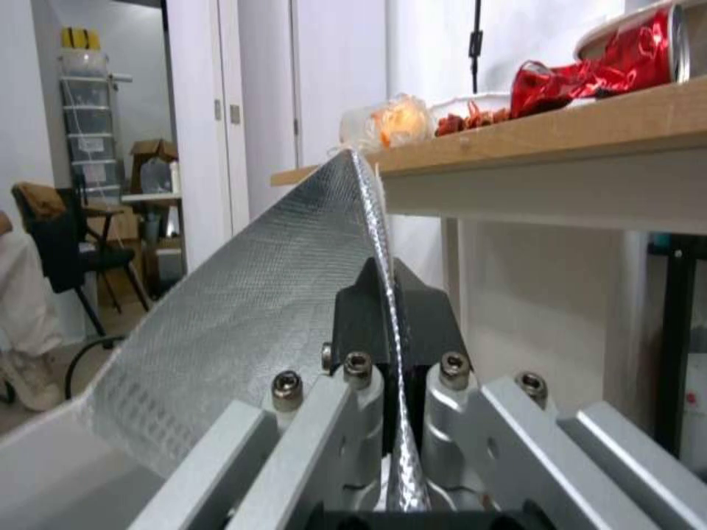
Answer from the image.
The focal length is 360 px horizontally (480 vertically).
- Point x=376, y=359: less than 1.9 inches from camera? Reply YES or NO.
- NO.
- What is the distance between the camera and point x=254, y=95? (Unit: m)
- Approximately 1.142 meters.
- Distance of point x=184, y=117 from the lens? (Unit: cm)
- Approximately 113.5 centimeters.
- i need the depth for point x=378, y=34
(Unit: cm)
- Approximately 135.5 centimeters.
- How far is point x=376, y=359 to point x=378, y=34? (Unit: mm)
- Approximately 1433 millimeters.
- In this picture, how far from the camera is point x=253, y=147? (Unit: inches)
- Approximately 45.9 inches.
